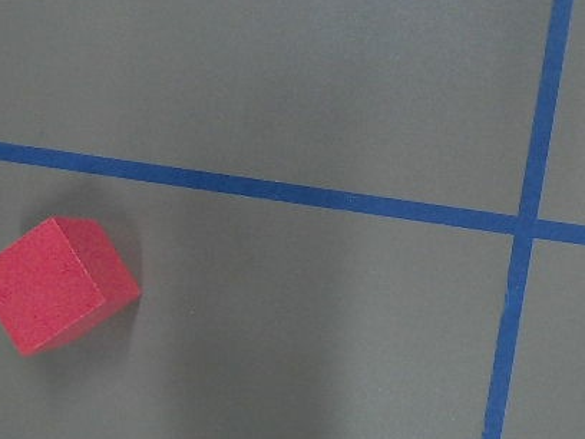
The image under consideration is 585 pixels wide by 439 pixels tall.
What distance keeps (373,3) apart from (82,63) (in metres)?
0.16

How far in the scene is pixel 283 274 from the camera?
14.27 inches

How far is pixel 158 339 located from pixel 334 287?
0.10 metres

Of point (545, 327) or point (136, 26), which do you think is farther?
point (136, 26)

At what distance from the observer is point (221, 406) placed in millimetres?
366

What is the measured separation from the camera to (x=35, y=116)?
380 millimetres

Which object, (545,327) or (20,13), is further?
(20,13)

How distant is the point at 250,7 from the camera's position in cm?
36.6

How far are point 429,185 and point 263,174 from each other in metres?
0.09

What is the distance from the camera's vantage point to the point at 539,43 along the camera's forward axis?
13.64 inches

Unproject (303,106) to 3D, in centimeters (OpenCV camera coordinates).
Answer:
(0.6, -6.1, 36.2)

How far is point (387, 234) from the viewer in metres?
0.36

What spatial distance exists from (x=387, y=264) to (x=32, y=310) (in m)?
0.18

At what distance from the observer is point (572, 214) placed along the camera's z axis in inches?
13.54

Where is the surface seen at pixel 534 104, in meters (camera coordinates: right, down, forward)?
(0.128, -0.061, 0.347)

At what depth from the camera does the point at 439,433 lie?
13.84 inches

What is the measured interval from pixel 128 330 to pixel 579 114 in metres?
0.27

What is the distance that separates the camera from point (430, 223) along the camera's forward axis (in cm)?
35.3

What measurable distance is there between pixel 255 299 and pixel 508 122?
0.17m

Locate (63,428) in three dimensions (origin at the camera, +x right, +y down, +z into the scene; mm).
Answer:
(-130, 119, 377)
